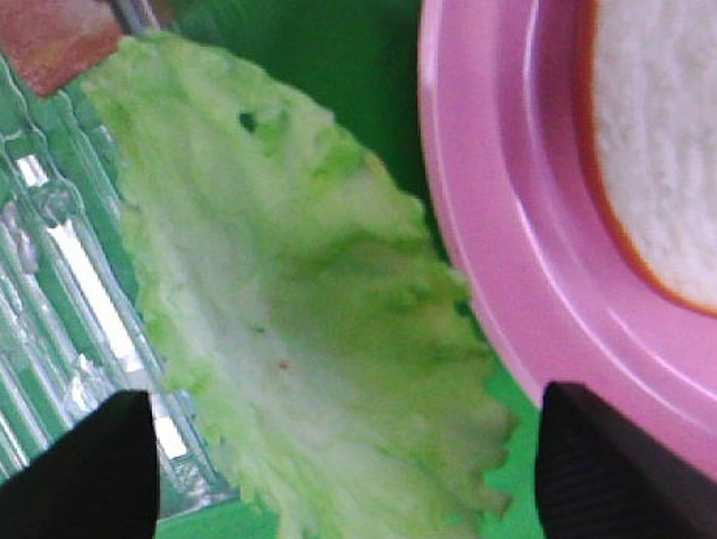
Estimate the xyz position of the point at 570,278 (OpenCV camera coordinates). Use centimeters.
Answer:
(4.4, 0.2, 16.0)

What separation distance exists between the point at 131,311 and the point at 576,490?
0.130m

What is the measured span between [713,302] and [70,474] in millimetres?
119

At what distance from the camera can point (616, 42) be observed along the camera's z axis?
0.442 ft

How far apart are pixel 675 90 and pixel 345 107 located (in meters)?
0.069

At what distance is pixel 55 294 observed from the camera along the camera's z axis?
203mm

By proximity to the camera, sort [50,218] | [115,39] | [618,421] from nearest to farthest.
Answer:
[618,421]
[115,39]
[50,218]

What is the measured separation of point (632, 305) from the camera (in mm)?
163

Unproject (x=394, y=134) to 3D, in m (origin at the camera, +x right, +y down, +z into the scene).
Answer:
(0.008, -0.030, 0.171)

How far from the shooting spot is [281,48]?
0.557ft

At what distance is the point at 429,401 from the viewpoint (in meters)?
0.116

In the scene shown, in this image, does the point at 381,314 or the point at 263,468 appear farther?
the point at 263,468

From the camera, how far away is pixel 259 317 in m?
0.132

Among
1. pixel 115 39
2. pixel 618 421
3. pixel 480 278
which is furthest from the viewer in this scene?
pixel 115 39

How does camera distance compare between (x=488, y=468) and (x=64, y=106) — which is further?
(x=64, y=106)

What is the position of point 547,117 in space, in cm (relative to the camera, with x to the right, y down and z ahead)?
(3.7, -3.0, 15.2)

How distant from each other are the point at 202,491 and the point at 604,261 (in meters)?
0.125

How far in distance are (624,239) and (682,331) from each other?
0.028m

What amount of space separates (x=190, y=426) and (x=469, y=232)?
0.102 metres

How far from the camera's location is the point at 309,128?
0.108 metres

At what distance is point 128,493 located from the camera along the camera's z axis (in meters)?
0.106

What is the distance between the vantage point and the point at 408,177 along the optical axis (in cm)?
17.3

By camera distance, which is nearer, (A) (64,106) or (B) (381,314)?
(B) (381,314)
